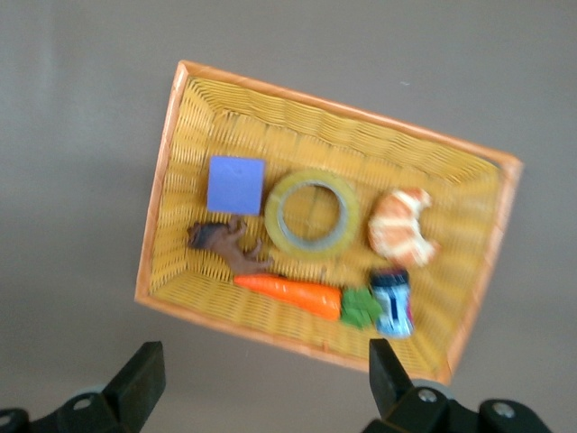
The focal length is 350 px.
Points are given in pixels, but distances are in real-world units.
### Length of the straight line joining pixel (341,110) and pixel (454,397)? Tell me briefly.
Roughly 0.423 m.

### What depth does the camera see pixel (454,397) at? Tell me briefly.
That's 0.487 m.

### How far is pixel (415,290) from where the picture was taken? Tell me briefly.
Roughly 0.464 m from the viewpoint.

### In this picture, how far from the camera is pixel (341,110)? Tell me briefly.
0.376 m or so.

